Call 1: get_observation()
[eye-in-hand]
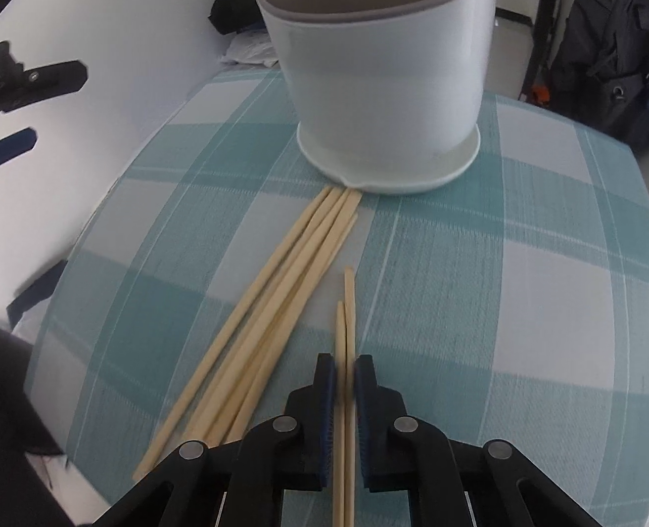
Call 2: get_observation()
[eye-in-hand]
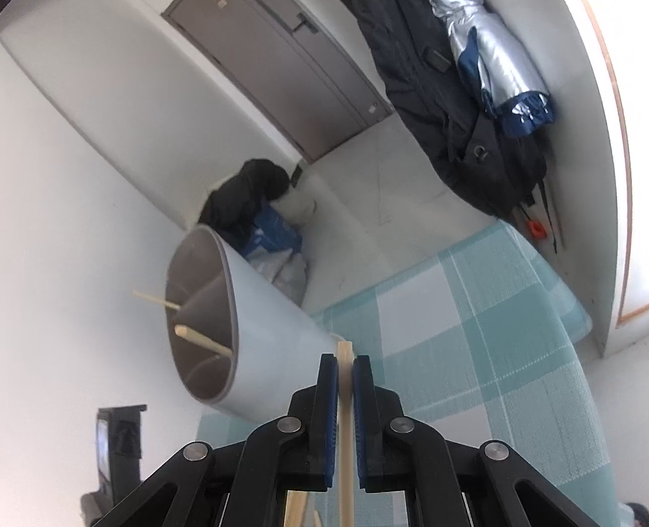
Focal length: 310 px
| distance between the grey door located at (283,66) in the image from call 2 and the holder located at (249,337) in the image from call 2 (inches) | 97 |
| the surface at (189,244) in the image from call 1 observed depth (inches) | 7 |
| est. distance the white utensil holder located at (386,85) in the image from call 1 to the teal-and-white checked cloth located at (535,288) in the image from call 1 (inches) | 5 |
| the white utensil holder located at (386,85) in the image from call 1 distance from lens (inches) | 4 |
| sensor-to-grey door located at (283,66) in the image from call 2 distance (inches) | 80 |
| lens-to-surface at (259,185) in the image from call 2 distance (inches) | 50 |
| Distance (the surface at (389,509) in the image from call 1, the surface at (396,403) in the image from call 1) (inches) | 2 |
